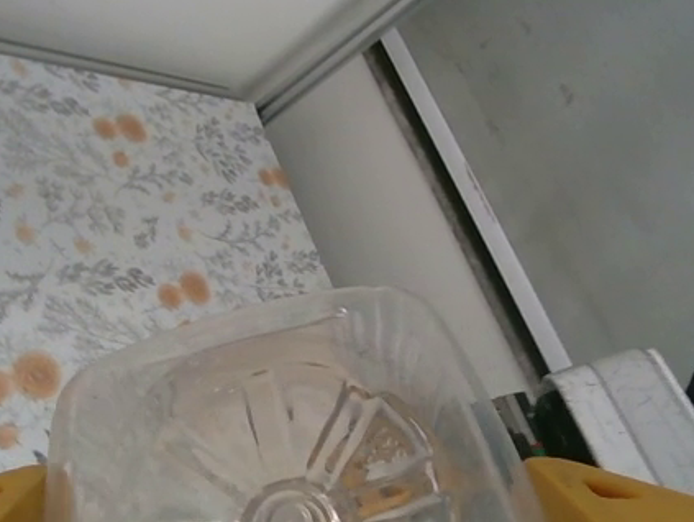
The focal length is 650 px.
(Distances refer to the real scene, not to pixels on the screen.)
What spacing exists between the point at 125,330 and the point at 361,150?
53.4 cm

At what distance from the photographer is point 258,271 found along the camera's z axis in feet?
2.583

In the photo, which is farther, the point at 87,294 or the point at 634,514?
the point at 87,294

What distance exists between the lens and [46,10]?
0.665 m

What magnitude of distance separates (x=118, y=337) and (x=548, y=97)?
1.996ft

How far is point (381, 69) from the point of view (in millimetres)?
978

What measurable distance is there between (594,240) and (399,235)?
27.3cm

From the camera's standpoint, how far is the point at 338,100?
1.022 m

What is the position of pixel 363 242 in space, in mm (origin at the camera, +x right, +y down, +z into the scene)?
(24, -30, 1017)

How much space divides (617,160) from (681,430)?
0.737 metres

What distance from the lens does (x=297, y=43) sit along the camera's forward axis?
96.0 centimetres

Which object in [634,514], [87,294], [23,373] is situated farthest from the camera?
[87,294]

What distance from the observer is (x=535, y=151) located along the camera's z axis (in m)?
0.867

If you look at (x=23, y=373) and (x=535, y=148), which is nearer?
(x=23, y=373)

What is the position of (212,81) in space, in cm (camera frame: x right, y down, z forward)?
(-20.2, -26.9, 94.9)

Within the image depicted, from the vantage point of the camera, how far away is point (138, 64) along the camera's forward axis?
0.825 metres

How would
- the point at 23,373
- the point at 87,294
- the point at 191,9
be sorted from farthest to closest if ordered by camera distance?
the point at 191,9
the point at 87,294
the point at 23,373

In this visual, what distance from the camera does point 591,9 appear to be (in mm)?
816

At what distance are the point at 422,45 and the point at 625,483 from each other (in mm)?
913

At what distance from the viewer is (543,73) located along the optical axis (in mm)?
853

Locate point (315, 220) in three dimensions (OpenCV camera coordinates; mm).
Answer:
(-52, -65, 1052)

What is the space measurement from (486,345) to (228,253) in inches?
15.59

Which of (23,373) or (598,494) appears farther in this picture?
(23,373)
